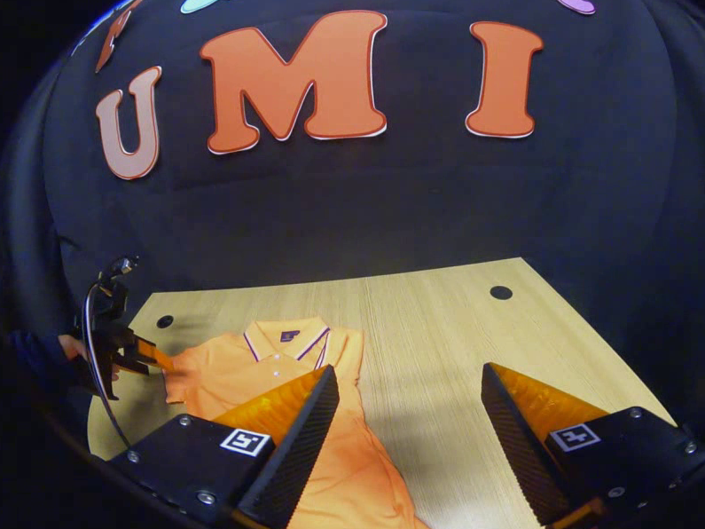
- does the spot at pixel (204, 117) sit closer to the lens than the spot at pixel (547, 407) does
= no
- Where along the depth axis is the spot at pixel (604, 133), counting from the camera? Answer in centimeters. Just the number.
= 40.0
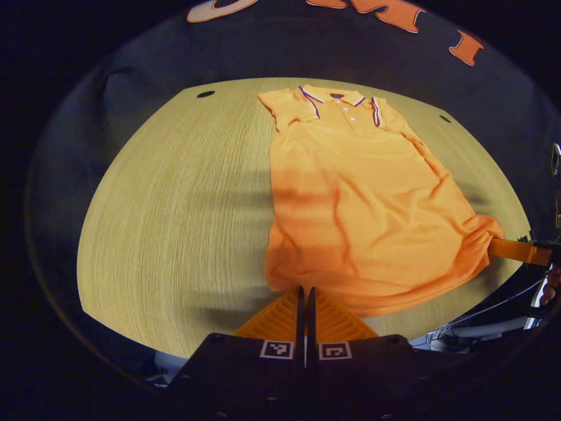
- does the spot at pixel (251, 152) sit closer to the lens than the pale wooden counter at (178, 210) does
= no
- Where along the depth axis is the orange polo shirt at (364, 199), counting from the camera? Answer in centimeters. Just the number.
= 20.9
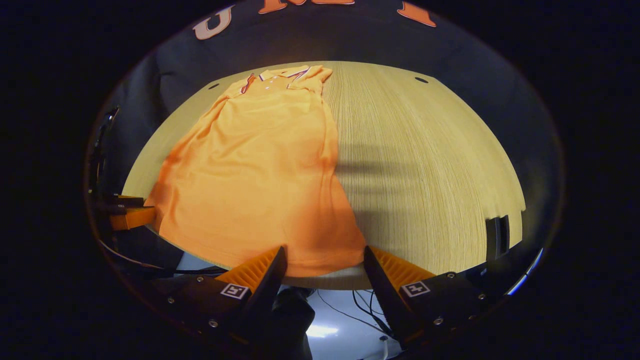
- does the hem at (320, 270) sit closer to the lens than the shirt at (259, 170) does
= yes
- Where along the depth axis is the spot at pixel (394, 193), counting from the camera? Answer in centimeters. Just the number.
= 16.6
